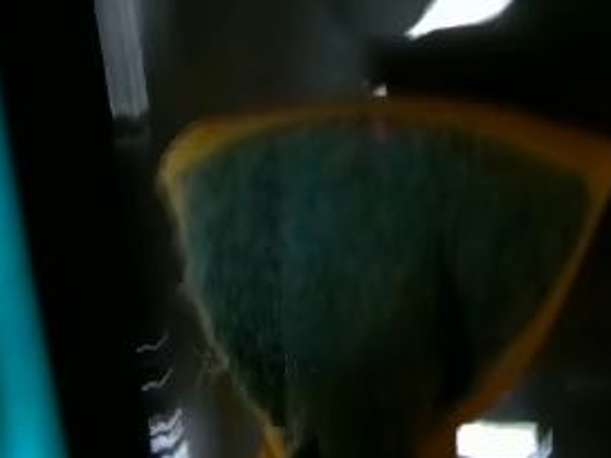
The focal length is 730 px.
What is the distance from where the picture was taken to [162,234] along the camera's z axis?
0.177 m

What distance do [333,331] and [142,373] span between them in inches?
4.43

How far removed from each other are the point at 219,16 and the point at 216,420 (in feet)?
0.334

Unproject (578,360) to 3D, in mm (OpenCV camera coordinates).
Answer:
(60, 29, 156)

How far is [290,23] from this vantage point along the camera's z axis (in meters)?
0.151

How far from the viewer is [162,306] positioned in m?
0.184

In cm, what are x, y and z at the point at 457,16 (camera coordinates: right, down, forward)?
(3.0, -4.2, 14.1)

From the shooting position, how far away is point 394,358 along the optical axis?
9.0cm

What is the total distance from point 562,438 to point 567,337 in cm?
2.6

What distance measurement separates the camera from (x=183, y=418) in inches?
7.66

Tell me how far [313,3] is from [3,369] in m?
0.134

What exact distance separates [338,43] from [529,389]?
8.7 centimetres

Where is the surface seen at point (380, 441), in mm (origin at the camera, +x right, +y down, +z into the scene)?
(9, 25, 84)

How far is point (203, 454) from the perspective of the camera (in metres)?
0.197

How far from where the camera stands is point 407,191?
10.1 centimetres

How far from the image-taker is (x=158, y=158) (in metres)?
0.170

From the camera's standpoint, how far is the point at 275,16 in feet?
0.497
